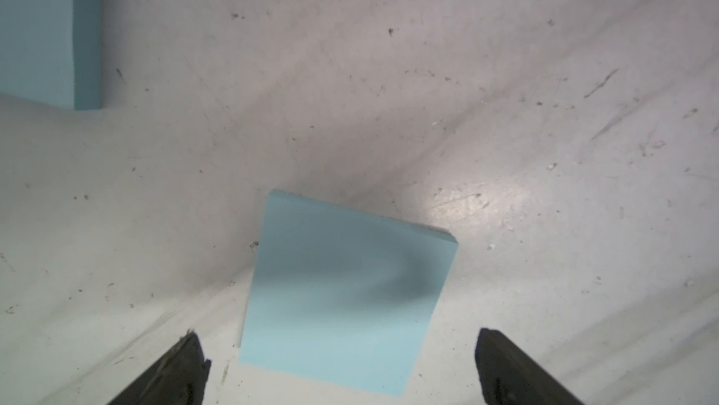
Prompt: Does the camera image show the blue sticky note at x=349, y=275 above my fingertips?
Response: yes

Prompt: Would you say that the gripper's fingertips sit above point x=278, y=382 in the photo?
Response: yes

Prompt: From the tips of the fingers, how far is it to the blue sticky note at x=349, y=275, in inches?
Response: 1.1 inches

